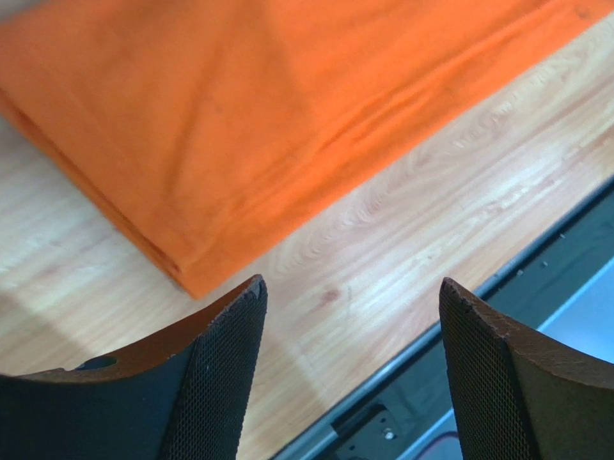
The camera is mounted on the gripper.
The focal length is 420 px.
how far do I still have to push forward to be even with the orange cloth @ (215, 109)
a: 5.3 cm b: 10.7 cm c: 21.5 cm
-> b
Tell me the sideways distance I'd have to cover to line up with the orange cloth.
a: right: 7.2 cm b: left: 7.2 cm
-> b
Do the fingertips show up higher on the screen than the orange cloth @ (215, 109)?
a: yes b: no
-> b
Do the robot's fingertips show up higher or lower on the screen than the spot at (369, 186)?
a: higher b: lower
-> b
